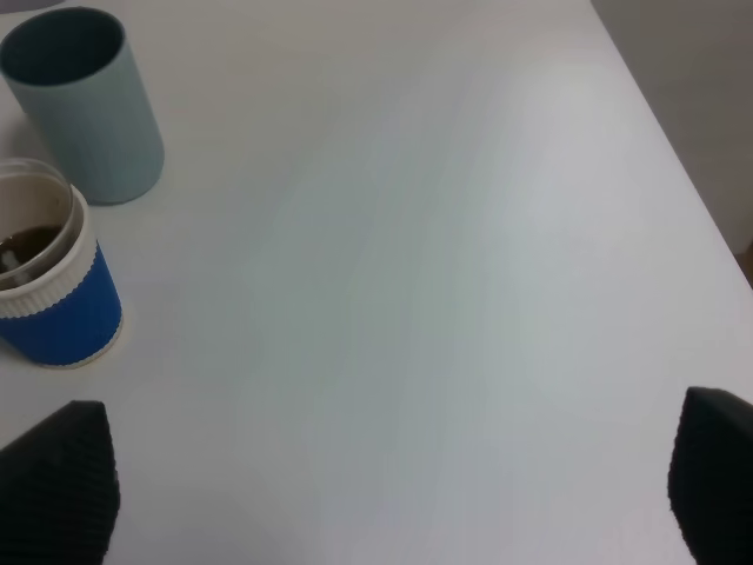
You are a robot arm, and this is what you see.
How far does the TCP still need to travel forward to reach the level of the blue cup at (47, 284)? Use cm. 19.9
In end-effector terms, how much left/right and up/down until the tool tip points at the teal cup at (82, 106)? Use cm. left 16.1 / up 1.6
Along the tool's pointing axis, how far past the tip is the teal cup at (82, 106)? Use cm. 29.7
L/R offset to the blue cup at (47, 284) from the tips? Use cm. left 15.0
